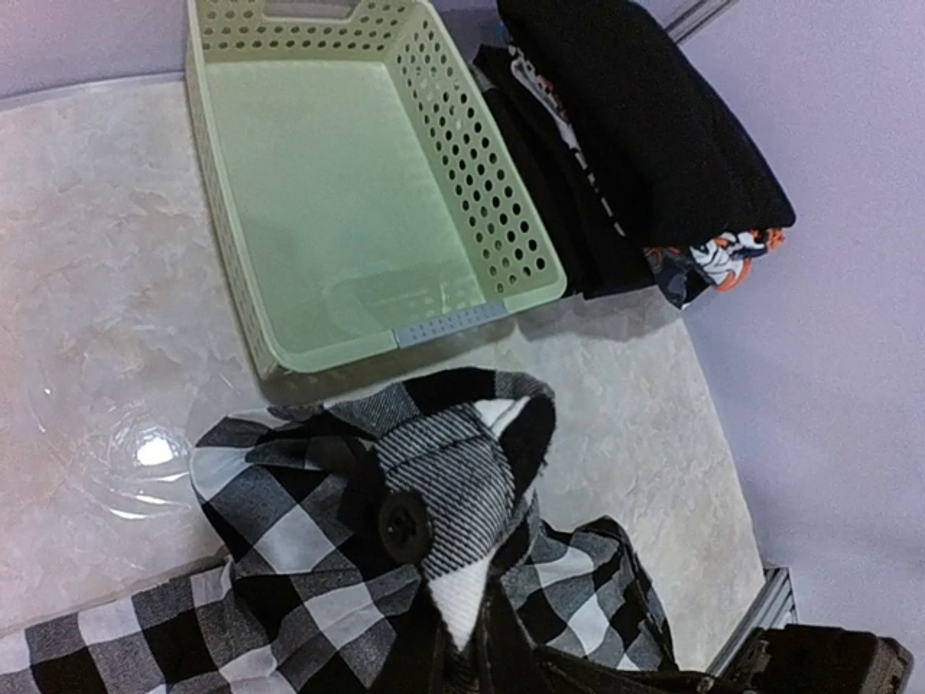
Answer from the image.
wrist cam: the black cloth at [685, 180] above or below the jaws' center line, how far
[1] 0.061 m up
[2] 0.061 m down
1
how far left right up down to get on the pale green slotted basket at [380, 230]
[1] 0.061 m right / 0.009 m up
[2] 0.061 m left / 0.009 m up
2
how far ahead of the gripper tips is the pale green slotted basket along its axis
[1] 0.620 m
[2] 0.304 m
2
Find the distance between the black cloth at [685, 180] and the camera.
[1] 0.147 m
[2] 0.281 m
2
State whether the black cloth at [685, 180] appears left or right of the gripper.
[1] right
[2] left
1
